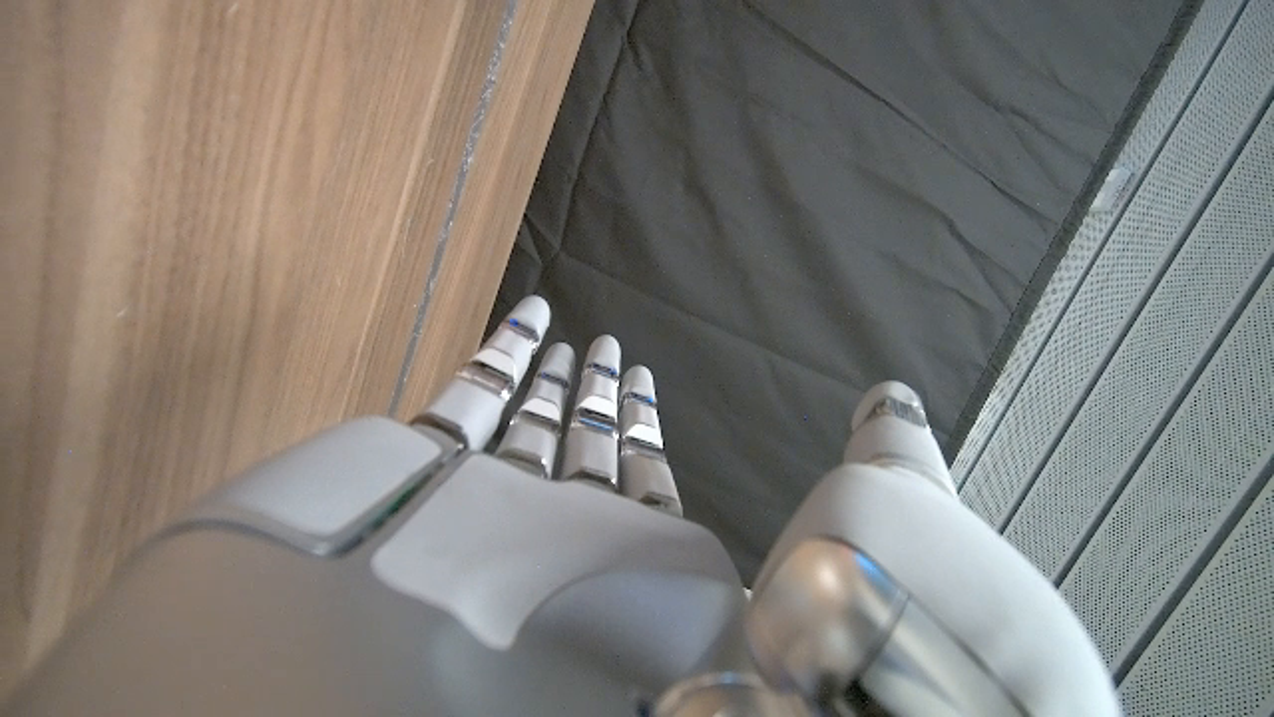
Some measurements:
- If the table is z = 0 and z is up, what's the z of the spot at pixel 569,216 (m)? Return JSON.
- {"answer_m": 0.059}
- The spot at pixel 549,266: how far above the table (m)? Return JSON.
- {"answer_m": 0.056}
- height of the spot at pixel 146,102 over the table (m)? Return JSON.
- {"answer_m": 0.000}
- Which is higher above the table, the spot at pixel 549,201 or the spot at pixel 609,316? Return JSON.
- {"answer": "spot at pixel 609,316"}
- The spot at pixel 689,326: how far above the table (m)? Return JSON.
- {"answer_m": 0.282}
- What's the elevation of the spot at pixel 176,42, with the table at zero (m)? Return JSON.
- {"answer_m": 0.000}
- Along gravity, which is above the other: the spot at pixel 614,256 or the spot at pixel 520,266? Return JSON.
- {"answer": "spot at pixel 614,256"}
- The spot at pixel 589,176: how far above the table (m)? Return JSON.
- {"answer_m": 0.066}
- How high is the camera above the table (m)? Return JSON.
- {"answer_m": 0.149}
